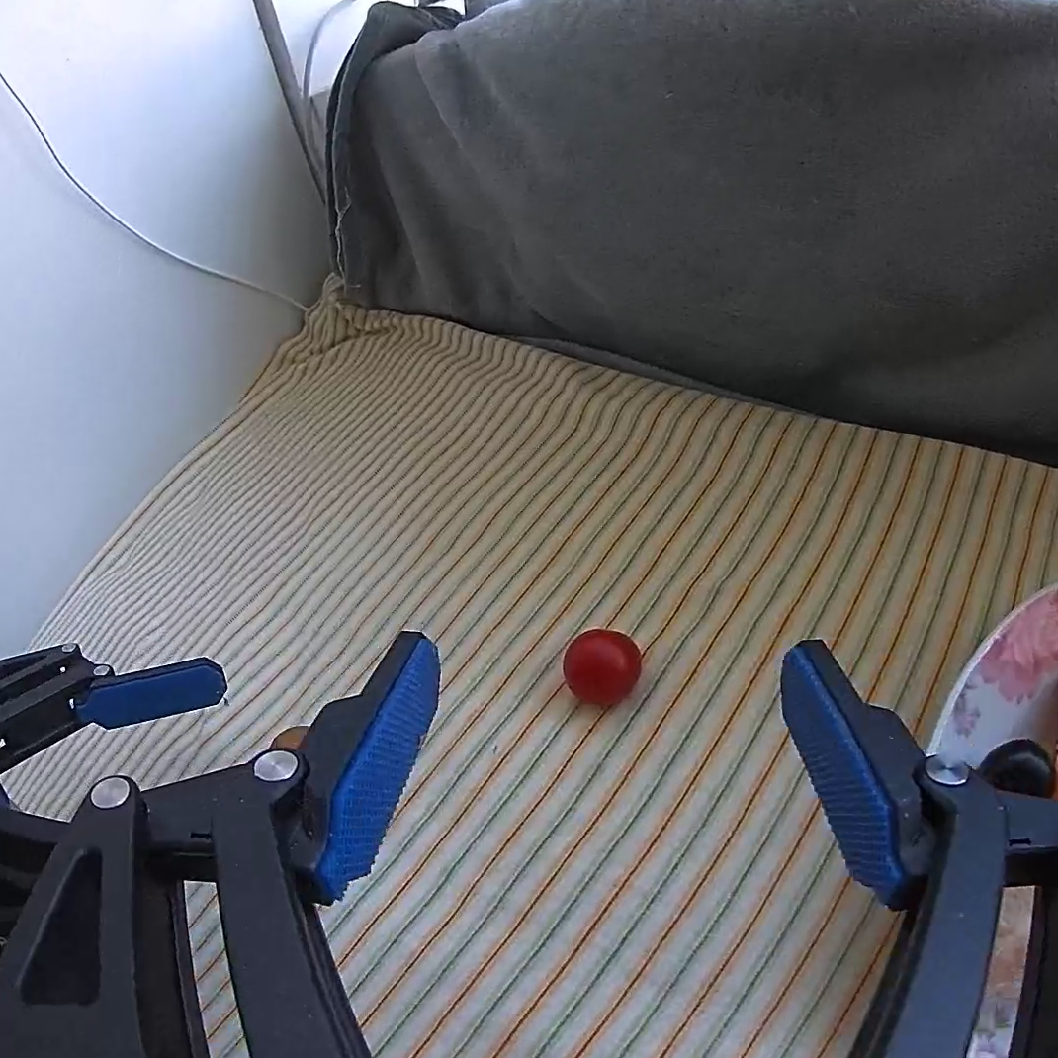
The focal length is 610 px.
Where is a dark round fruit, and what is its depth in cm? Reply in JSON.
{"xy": [1020, 763], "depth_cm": 11.2}
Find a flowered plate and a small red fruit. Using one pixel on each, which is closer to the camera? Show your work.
Flowered plate: at (1004, 696), depth ≈ 14.0 cm
Small red fruit: at (602, 665), depth ≈ 18.4 cm
Comparison: 14.0 < 18.4
Closer to the camera: flowered plate
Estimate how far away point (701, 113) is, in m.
0.186
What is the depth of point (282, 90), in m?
0.320
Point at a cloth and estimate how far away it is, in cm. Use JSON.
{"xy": [954, 201], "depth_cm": 16.1}
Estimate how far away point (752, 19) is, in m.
0.146
